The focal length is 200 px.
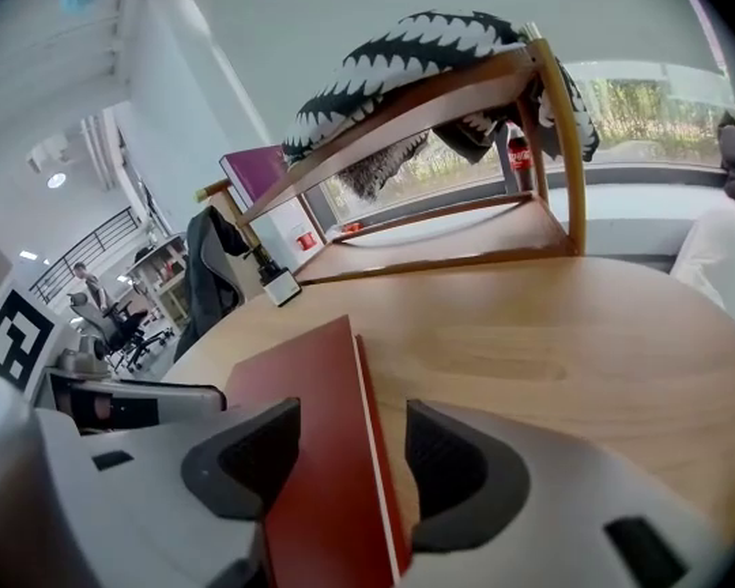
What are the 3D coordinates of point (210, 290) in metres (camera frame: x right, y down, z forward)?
(-0.560, -0.017, 0.618)

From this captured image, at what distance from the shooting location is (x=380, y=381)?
0.173m

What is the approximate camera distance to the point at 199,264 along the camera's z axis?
0.604 m

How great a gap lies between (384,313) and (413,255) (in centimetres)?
20.0

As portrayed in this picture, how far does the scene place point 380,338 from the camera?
0.222 metres

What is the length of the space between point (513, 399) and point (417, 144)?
587mm

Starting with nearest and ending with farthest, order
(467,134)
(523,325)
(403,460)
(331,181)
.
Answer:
1. (403,460)
2. (523,325)
3. (467,134)
4. (331,181)

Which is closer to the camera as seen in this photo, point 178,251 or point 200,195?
point 200,195

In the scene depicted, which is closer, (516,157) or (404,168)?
(516,157)

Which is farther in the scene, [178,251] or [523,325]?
[178,251]

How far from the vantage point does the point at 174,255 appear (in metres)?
1.830

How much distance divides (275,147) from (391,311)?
60.5 cm

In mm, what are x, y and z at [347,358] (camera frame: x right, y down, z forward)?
(-17, 56, 171)

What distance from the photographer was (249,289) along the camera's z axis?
1094mm

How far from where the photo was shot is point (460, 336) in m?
0.180

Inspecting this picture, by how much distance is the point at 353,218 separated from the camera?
107.1cm

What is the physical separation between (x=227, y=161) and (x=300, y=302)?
1.247 ft

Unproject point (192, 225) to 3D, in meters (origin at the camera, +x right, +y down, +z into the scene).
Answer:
(-0.725, -0.299, 0.671)

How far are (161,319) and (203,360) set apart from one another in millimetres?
2897

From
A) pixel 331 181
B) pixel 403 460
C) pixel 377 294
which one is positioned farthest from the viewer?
pixel 331 181

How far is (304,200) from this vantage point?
2.932ft

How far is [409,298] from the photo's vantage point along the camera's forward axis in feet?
0.864

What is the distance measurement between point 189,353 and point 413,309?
0.631 metres
